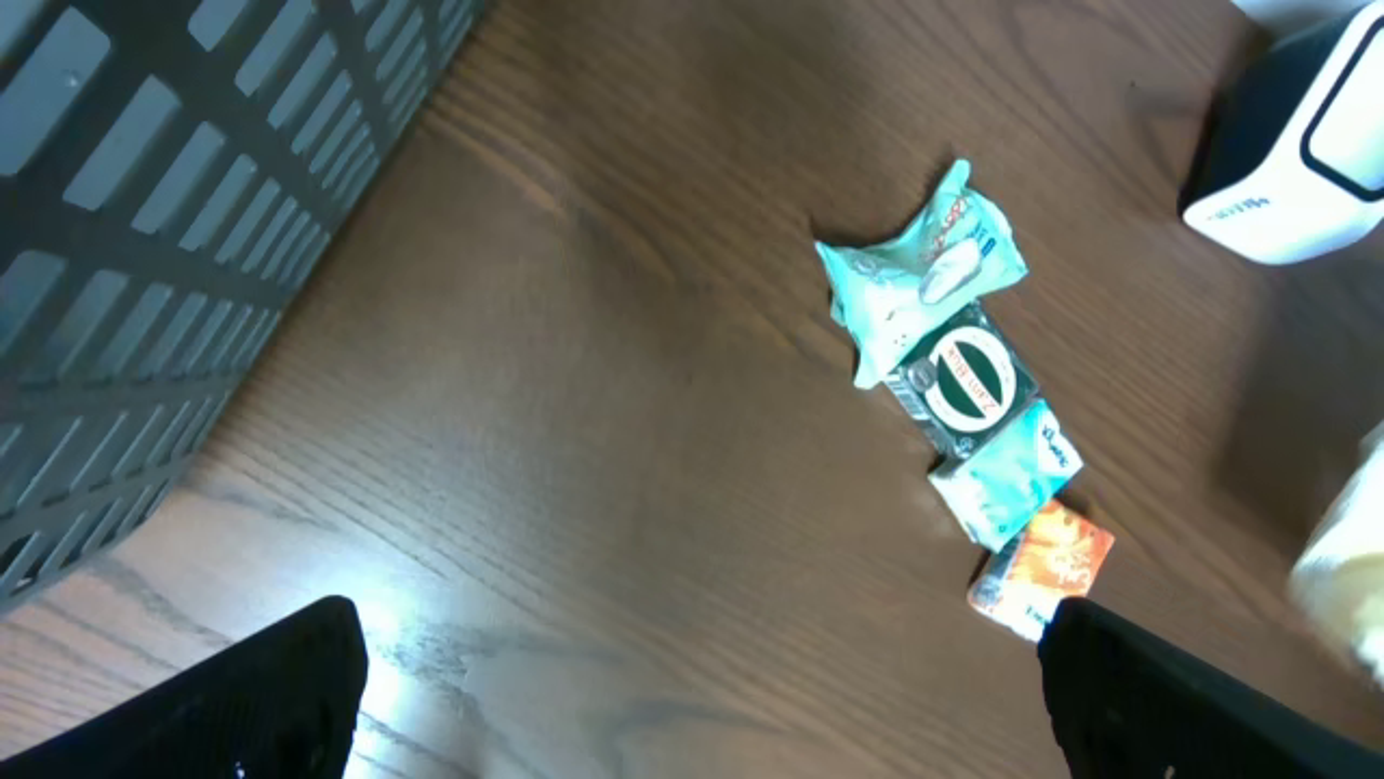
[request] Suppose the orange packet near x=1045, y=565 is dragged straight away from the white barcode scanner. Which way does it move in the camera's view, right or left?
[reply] left
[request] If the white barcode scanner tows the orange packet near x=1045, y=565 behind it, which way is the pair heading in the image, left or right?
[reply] right
